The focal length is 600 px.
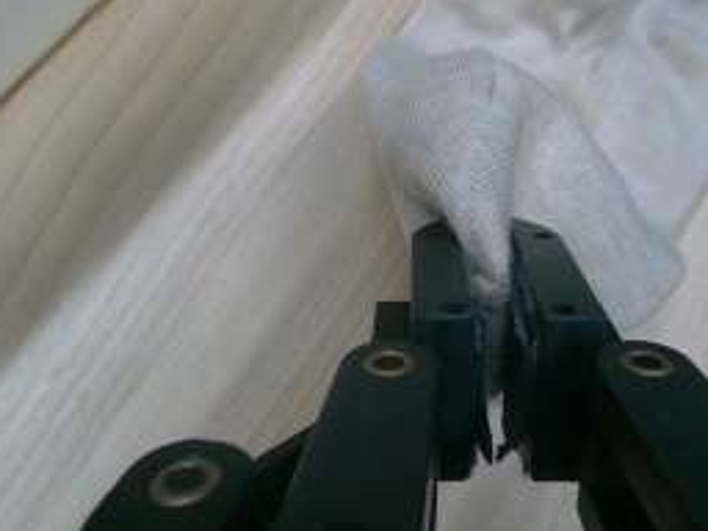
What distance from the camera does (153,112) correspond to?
15.4 cm

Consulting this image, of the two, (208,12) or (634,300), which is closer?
(634,300)

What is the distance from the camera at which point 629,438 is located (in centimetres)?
6.2

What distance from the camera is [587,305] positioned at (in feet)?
0.270

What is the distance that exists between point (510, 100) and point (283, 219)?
2.38 inches

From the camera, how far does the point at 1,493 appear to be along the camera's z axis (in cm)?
13.2

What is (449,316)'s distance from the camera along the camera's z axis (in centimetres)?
8.5

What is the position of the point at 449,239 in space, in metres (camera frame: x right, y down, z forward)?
(0.018, -0.005, 0.113)

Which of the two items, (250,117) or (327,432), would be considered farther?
(250,117)

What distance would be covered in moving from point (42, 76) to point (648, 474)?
157 mm

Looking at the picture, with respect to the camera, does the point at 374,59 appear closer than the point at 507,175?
No

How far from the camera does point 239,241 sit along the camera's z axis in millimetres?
147

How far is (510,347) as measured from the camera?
3.79 inches

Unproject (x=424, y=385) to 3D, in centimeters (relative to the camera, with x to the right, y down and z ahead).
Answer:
(0.9, 1.5, 7.2)

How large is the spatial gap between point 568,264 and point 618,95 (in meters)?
0.085

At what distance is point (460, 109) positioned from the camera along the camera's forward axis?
0.116 metres
